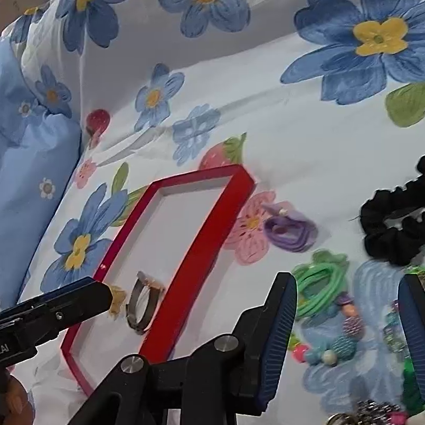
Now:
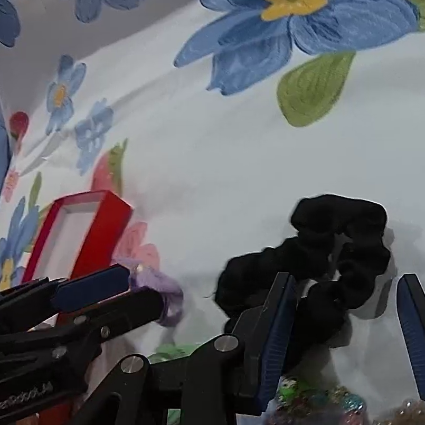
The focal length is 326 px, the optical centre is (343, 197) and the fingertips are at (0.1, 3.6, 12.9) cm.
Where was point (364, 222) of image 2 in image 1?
out of view
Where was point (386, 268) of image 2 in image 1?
out of view
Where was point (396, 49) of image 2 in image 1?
out of view
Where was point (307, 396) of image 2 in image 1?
out of view
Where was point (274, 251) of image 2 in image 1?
[401, 189]
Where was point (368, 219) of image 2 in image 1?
out of view
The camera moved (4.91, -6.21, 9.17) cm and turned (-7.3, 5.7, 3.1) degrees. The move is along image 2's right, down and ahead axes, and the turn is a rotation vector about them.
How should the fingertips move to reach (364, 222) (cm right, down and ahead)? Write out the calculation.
In image 1: out of view, so can't triangulate
Depth by eye ≈ 12.8 cm
Right of the camera = (x - centre x) × depth / focal length = (364 - 343) × 12.8 / 326 = 0.8 cm
Down from the camera = (y - centre y) × depth / focal length = (222 - 197) × 12.8 / 326 = 1.0 cm
From the fingertips = (right, down, depth) - fingertips = (0.8, 1.0, 12.8) - (0.1, 3.6, 12.9) = (0.7, -2.6, -0.1) cm
Is that point where the fingertips would close? no
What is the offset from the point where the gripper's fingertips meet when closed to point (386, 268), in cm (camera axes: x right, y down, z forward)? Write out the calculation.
In image 1: out of view, so can't triangulate
Depth by eye ≈ 12.6 cm
Right of the camera = (x - centre x) × depth / focal length = (386 - 343) × 12.6 / 326 = 1.7 cm
Down from the camera = (y - centre y) × depth / focal length = (268 - 197) × 12.6 / 326 = 2.7 cm
From the fingertips = (right, down, depth) - fingertips = (1.7, 2.7, 12.6) - (0.1, 3.6, 12.9) = (1.6, -0.9, -0.3) cm
Is that point where the fingertips would close? yes
